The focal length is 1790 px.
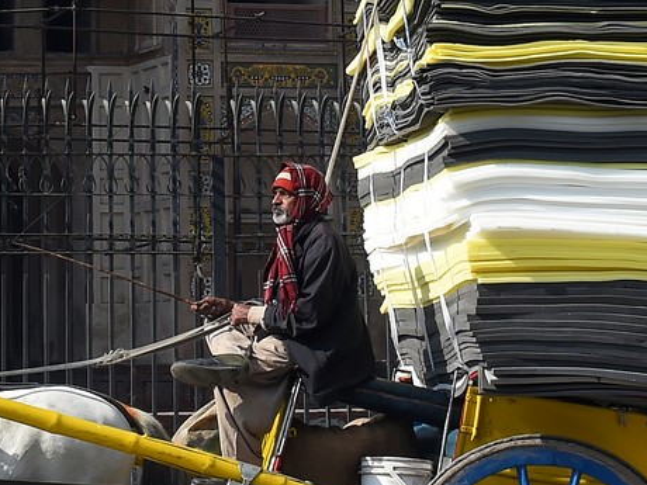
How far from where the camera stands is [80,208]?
21639mm

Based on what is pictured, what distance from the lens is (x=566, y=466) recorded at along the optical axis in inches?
216

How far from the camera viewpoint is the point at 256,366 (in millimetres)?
6099

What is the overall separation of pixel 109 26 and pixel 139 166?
12.7 feet

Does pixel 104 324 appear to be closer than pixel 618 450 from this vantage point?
No

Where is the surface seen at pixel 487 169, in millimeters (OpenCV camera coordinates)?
(500, -223, 5461)

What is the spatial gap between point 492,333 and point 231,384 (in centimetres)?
113

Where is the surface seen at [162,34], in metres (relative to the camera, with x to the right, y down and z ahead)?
(-1.80, -2.33, 20.04)

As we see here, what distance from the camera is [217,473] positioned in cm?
582

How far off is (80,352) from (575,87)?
14795mm

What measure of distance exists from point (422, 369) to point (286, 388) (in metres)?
0.51

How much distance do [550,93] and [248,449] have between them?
5.43 feet

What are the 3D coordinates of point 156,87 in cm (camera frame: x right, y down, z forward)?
(-198, -184, 2126)

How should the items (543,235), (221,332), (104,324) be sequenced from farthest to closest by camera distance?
(104,324), (221,332), (543,235)

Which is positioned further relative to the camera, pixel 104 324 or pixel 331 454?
pixel 104 324

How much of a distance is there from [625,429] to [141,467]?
1.84m

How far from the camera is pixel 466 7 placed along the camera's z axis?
5521 millimetres

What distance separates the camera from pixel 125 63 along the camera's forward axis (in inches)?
867

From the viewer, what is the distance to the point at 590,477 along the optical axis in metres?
5.61

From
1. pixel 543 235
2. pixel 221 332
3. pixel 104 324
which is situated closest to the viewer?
pixel 543 235

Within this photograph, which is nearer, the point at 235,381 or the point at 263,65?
the point at 235,381

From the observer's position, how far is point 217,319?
6.45 meters

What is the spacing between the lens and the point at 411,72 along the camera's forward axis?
5.67 metres
